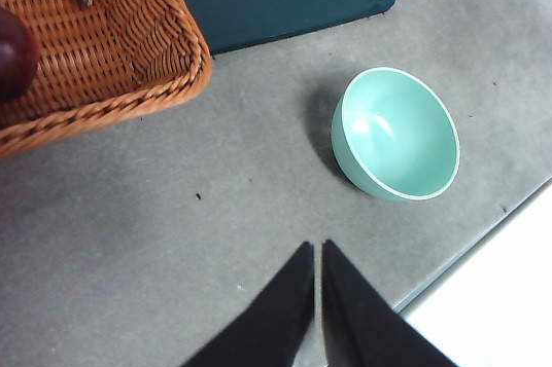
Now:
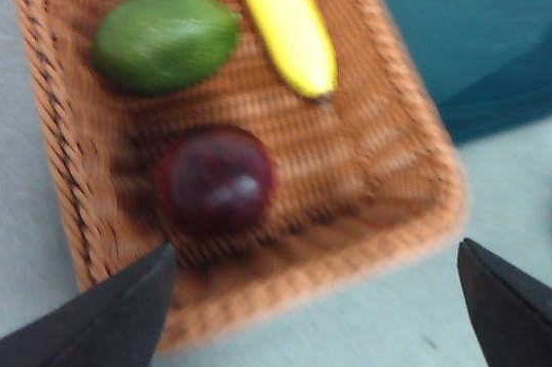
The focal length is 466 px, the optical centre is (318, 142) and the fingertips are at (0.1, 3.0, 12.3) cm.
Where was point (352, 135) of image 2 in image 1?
[118, 32]
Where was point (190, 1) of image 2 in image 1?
out of view
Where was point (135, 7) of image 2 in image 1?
out of view
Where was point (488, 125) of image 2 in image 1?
[252, 37]
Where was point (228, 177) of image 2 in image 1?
out of view
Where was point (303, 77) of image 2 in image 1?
out of view
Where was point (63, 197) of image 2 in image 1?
out of view
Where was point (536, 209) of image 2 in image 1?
[287, 98]
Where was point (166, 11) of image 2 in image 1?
out of view
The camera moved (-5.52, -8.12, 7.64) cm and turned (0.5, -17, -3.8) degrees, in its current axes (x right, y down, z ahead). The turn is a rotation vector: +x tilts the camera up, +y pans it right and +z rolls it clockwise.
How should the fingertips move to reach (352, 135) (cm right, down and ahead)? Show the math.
Match in image 1: (118, 32)
Lens distortion: small
Corrected for the turn = (118, 32) rotated by (-0.5, 17, 3.8) degrees = (274, 37)
Shift in y = 37 - 135 = -98 px
Pixels from centre = 37 - 142 = -105 px
Depth = (focal length × move down - pixels from centre × move ahead) / shift = (466 × (-8.12) - (-105) × 7.64) / (-98) = (-3783.92 - (-802.2)) / (-98) = -2981.72 / (-98) = 30.4 cm
Right of the camera = (x - centre x) × depth / focal length = (352 - 318) × 30.4 / 466 = 2.2 cm
Down from the camera = (y - centre y) × depth / focal length = (135 - 142) × 30.4 / 466 = -0.5 cm
Offset = (right, down, depth) - fingertips = (2.2, -0.5, 30.4) - (0.1, 3.0, 12.3) = (2.1, -3.5, 18.1) cm
Between the fingers? no
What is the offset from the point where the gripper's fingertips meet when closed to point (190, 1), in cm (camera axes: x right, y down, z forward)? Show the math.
Match in image 1: out of view, so can't triangulate
Depth by eye ≈ 25.9 cm
Right of the camera = (x - centre x) × depth / focal length = (190 - 318) × 25.9 / 466 = -7.1 cm
Down from the camera = (y - centre y) × depth / focal length = (1 - 142) × 25.9 / 466 = -7.8 cm
Offset = (right, down, depth) - fingertips = (-7.1, -7.8, 25.9) - (0.1, 3.0, 12.3) = (-7.2, -10.8, 13.6) cm
Between the fingers? no
